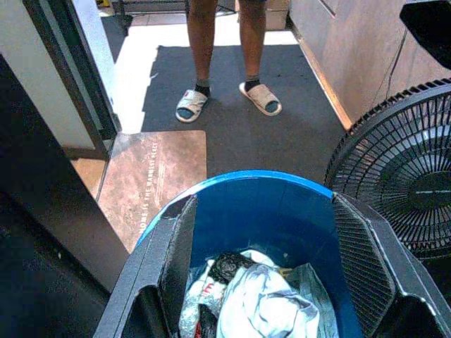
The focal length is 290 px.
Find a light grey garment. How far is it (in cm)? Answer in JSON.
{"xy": [262, 306], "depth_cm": 41.7}
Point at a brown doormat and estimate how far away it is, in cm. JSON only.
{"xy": [152, 165], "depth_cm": 108.0}
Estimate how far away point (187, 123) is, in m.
1.24
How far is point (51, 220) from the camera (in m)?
0.29
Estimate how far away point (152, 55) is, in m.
1.61
